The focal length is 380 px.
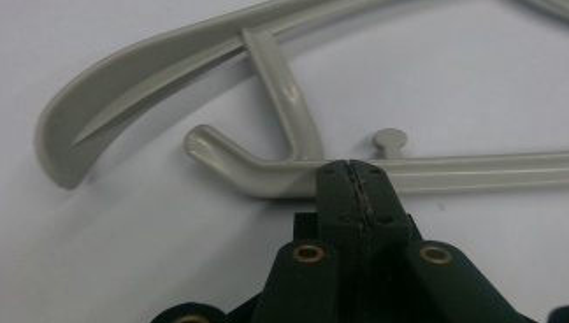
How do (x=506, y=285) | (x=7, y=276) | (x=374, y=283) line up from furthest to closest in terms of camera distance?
(x=7, y=276) > (x=506, y=285) > (x=374, y=283)

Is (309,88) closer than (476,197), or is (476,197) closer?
(476,197)

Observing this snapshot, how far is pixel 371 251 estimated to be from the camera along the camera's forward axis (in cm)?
8.0

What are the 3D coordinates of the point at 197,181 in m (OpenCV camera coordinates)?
(-0.033, 0.008, 0.148)

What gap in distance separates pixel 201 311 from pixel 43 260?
0.11 m

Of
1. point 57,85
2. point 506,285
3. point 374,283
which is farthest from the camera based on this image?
point 57,85

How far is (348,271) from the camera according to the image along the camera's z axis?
0.266 feet

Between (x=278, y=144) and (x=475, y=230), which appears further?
(x=278, y=144)

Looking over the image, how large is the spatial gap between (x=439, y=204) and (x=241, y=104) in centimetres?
9.2

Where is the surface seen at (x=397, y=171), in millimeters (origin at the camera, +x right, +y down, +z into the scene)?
(42, 4, 139)

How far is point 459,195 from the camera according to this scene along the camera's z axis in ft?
0.47

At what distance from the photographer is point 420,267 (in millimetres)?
68

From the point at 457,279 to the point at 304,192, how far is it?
0.07 meters

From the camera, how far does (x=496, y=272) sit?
0.12 metres

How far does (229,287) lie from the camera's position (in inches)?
4.69

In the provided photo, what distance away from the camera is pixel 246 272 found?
122 millimetres

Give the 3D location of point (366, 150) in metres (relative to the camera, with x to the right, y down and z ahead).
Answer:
(0.035, -0.005, 0.159)

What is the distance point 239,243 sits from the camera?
0.427 feet

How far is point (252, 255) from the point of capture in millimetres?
127

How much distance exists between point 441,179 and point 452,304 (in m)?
0.09

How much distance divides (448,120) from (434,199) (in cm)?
4.0

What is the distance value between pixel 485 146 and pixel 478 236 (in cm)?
4.3

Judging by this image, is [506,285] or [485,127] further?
[485,127]
